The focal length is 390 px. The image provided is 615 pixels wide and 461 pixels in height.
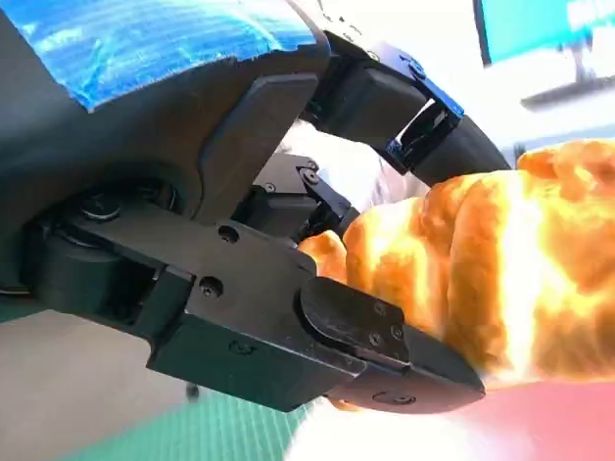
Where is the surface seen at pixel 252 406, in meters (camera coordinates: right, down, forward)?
(-0.057, 0.183, 0.395)

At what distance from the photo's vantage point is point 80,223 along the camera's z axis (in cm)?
5.6

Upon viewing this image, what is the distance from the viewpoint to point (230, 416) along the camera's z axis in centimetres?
38.9

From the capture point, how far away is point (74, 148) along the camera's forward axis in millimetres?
52

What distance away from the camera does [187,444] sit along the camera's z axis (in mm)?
370

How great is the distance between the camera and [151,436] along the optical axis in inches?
15.48

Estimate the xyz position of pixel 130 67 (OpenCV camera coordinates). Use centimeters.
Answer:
(-2.4, -2.2, 5.2)

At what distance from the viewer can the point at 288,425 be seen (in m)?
0.358

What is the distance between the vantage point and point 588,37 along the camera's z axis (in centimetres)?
76.9

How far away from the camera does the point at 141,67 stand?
5.2 cm

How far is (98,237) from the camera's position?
0.057m

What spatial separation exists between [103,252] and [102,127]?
0.019 m

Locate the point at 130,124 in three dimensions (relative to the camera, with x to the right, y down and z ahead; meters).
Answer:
(-0.025, -0.015, 0.054)
